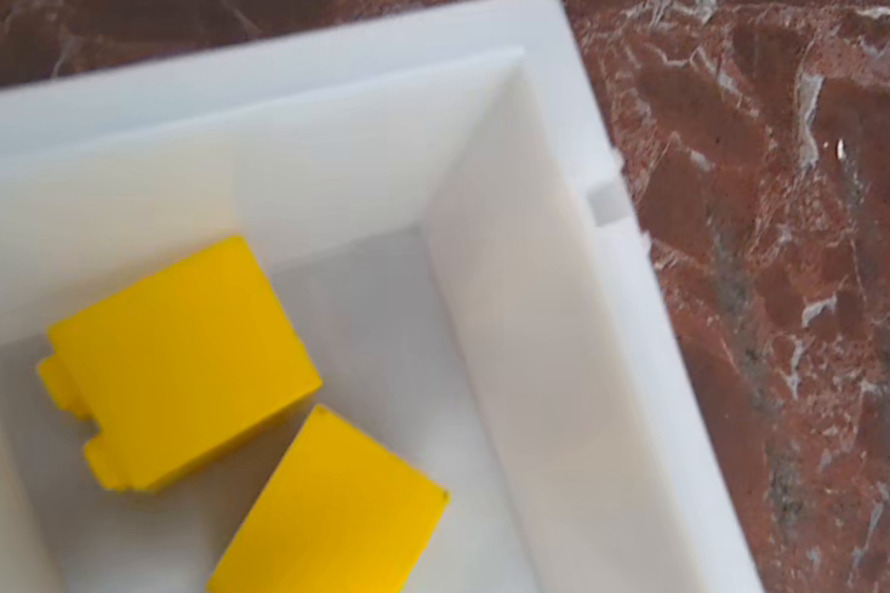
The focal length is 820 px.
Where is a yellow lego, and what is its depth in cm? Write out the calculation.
Location: (177, 364)
Opposite edges: (84, 419), (281, 309)
Size in pixels = √((281 - 84)² + (419 - 309)²) = 226 px
True size ≈ 3.9 cm
Depth = focal length · true size / size in pixels = 820 · 3.9 / 226 = 14.2 cm
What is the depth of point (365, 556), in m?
0.158
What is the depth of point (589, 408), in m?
0.149
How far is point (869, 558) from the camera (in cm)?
23.9
